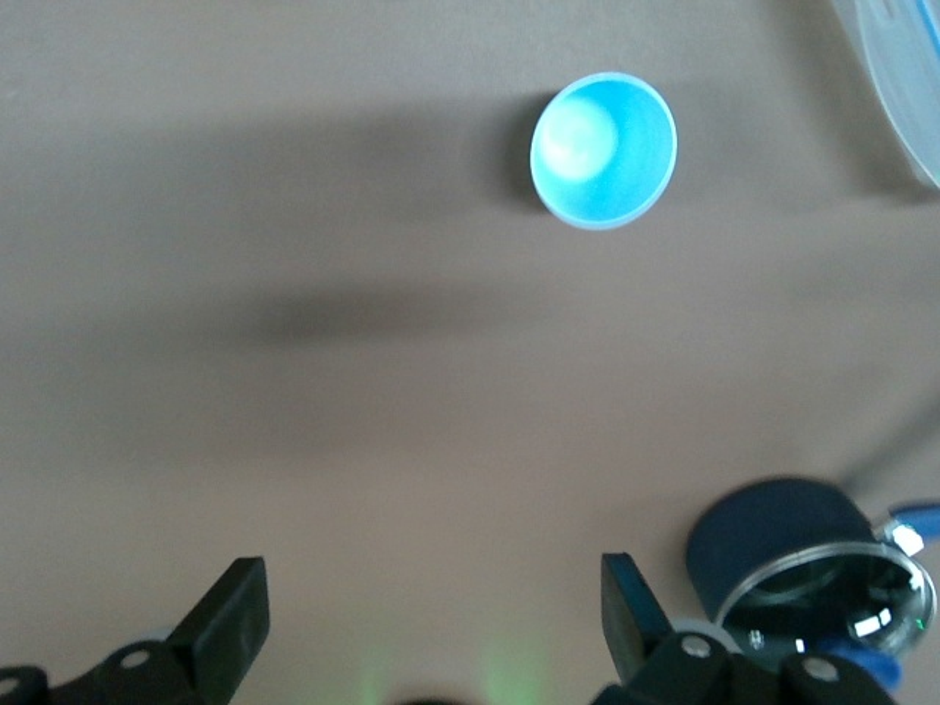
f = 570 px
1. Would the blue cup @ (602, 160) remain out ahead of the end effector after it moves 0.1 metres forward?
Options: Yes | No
Yes
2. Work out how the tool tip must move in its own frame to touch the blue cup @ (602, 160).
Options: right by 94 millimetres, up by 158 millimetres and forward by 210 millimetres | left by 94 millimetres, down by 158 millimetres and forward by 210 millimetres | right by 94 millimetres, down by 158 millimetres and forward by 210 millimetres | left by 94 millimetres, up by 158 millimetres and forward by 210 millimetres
right by 94 millimetres, up by 158 millimetres and forward by 210 millimetres
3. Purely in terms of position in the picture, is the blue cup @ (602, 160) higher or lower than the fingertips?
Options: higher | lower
higher
